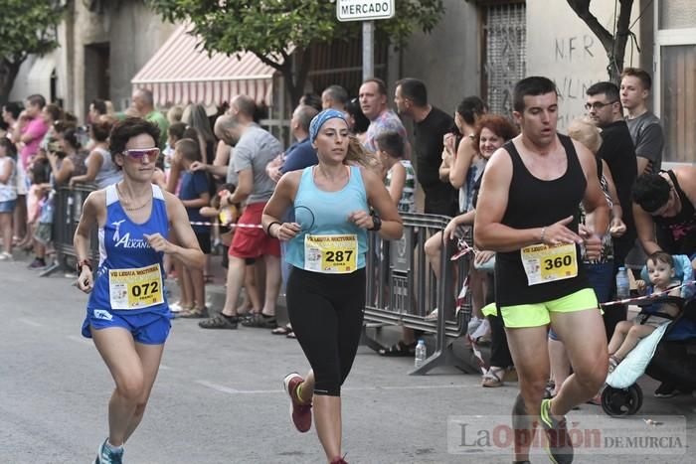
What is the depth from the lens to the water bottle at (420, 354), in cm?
1076.6
